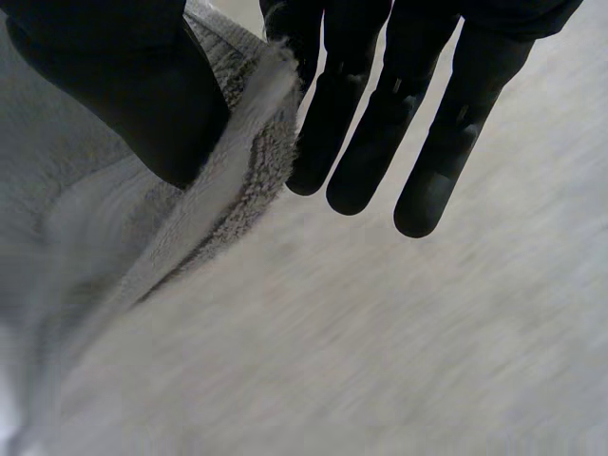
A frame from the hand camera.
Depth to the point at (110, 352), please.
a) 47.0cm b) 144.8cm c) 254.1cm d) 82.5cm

a) 47.0cm

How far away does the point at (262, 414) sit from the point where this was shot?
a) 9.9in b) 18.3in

b) 18.3in

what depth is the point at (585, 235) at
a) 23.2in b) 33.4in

a) 23.2in

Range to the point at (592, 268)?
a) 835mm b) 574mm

b) 574mm

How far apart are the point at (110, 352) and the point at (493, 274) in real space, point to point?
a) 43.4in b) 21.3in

b) 21.3in

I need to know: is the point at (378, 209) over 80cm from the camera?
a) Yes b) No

b) No

